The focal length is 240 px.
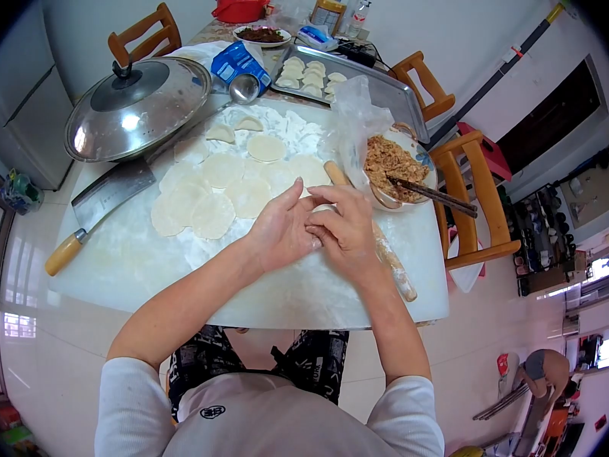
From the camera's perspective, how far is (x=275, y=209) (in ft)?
0.887

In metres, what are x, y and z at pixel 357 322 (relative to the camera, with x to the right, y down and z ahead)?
(0.083, 0.145, 0.338)

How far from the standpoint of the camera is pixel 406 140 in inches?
17.40

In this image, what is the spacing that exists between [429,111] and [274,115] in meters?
0.602

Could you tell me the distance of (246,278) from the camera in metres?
0.273

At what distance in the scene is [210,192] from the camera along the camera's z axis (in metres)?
0.346

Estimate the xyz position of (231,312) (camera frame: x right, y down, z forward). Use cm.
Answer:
(-9.9, 11.5, 29.6)

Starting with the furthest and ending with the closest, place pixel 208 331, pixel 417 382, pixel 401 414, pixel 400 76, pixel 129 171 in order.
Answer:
pixel 400 76, pixel 208 331, pixel 129 171, pixel 417 382, pixel 401 414

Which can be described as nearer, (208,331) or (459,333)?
(208,331)

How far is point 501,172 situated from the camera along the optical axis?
3.777ft

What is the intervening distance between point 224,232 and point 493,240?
2.106 feet

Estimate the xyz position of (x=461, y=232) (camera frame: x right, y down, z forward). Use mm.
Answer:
(462, 4, 575)

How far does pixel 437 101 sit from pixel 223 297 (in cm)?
90.8

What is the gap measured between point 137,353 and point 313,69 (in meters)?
0.753

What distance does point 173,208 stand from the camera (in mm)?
318

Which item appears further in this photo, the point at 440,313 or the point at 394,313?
the point at 440,313

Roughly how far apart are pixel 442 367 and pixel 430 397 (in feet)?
5.207

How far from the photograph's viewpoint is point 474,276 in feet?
3.735

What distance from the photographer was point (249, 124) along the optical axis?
41.7cm

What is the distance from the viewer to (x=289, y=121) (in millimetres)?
459

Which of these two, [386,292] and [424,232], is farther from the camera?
[424,232]

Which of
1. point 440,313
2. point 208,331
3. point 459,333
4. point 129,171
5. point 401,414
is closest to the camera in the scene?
point 401,414

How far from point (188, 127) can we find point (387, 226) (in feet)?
1.390
